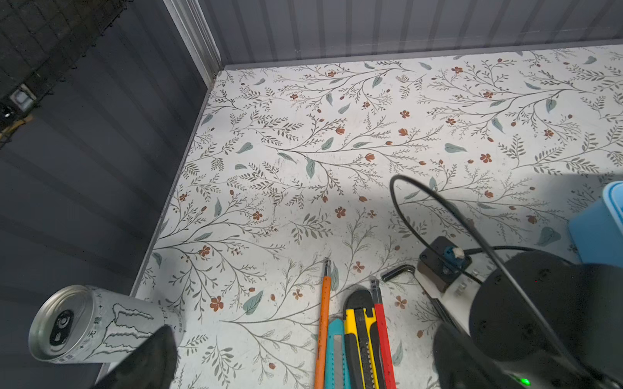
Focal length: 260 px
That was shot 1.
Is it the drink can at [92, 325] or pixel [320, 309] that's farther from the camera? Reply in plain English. My answer is pixel [320, 309].
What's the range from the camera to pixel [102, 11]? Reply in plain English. Close to 0.193 m.
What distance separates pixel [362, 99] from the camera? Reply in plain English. Depth: 0.495 m.
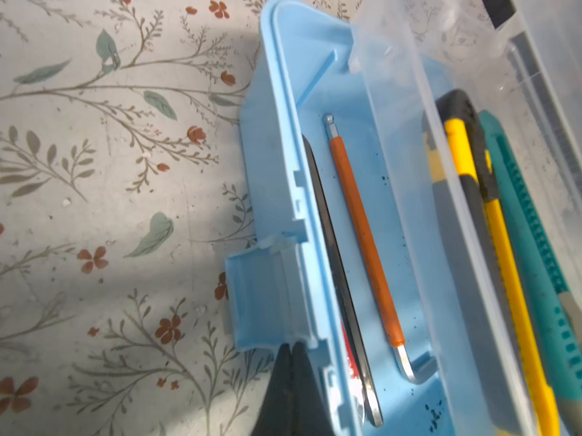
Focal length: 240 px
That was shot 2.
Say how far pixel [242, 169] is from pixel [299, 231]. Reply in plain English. About 0.089 m.
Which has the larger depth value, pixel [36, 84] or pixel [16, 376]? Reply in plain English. The more distant is pixel [36, 84].
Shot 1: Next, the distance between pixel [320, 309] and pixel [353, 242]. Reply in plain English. That's roughly 0.095 m.
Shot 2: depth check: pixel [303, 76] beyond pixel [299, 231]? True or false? True
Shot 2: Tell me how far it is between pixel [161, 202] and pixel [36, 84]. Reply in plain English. About 0.084 m apart.
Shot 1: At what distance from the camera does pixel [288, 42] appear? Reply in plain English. About 0.577 m from the camera.
